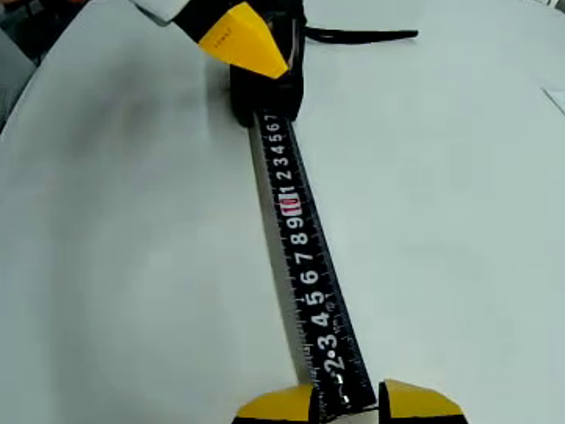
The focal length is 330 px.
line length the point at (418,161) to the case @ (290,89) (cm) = 9
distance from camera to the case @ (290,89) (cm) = 20
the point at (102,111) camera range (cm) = 23
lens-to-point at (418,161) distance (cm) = 20
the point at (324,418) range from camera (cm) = 11
